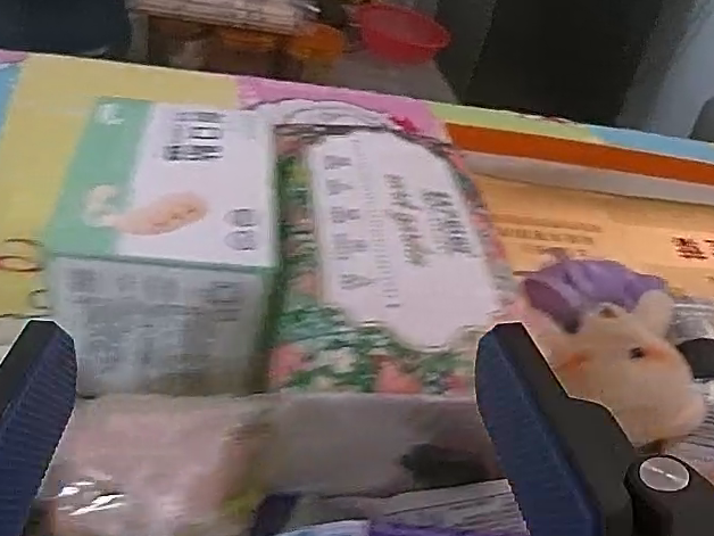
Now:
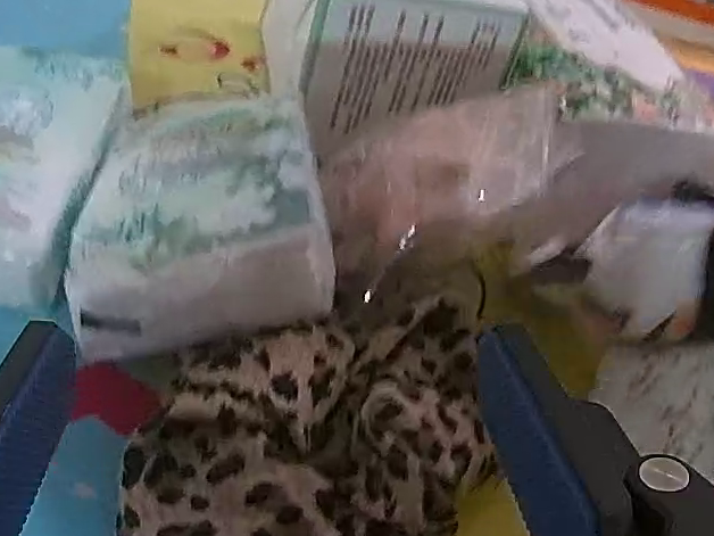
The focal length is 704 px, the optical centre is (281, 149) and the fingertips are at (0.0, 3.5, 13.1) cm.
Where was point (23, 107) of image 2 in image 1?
out of view
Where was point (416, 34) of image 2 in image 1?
[148, 295]
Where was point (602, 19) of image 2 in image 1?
[406, 249]
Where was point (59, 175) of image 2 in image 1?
out of view
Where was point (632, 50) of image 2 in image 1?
[429, 289]
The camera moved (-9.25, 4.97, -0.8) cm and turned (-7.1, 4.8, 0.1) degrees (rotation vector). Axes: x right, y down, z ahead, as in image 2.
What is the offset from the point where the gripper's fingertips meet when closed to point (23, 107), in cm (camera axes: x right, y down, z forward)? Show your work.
Match in image 1: out of view, so can't triangulate
Estimated depth ≈ 17.5 cm
Right of the camera ≈ -6.8 cm
Down from the camera ≈ -1.1 cm
From the fingertips = (right, down, depth) - fingertips = (-6.8, -1.1, 17.5) - (0.0, 3.5, 13.1) = (-6.8, -4.6, 4.4) cm
Between the fingers? no
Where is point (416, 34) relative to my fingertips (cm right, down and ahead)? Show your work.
Match in image 1: (148, 295)
Lens distortion: small
Without the rotation = (148, 295) rotated by (7.1, -4.8, -0.1) degrees = (89, 208)
Parallax in x = 89 - 416 = -327 px
Pixels from centre = 89 - 281 = -192 px
Depth = (focal length × move right - pixels from centre × move ahead) / parallax = (704 × (-9.25) - (-192) × (-0.8)) / (-327) = (-6512 - 153.6) / (-327) = -6665.6 / (-327) = 20.4 cm
Right of the camera = (x - centre x) × depth / focal length = (416 - 281) × 20.4 / 704 = 3.9 cm
Down from the camera = (y - centre y) × depth / focal length = (34 - 149) × 20.4 / 704 = -3.3 cm
From the fingertips = (right, down, depth) - fingertips = (3.9, -3.3, 20.4) - (0.0, 3.5, 13.1) = (3.9, -6.8, 7.3) cm
Between the fingers? no
